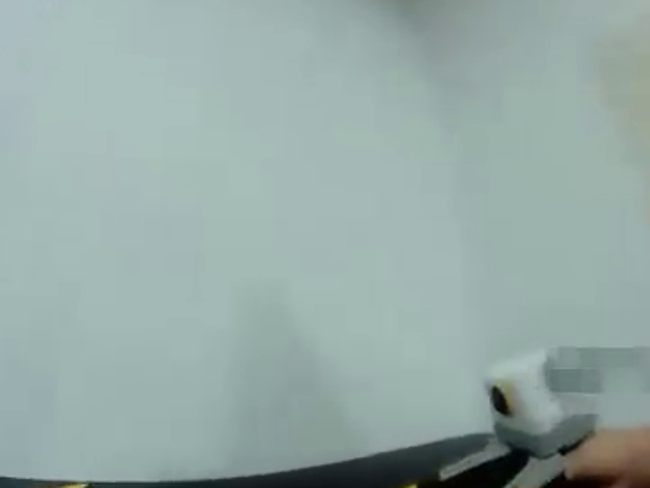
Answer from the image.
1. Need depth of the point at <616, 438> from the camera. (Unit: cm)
Roughly 19.1 cm.
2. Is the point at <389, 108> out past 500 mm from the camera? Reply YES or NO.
YES.
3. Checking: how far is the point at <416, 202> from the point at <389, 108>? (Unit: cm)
Roughly 26.3 cm.
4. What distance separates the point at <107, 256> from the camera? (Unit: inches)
Roughly 18.8 in.
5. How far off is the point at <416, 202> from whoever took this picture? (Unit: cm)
Roughly 89.2 cm.
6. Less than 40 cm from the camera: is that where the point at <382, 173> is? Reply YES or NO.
NO.
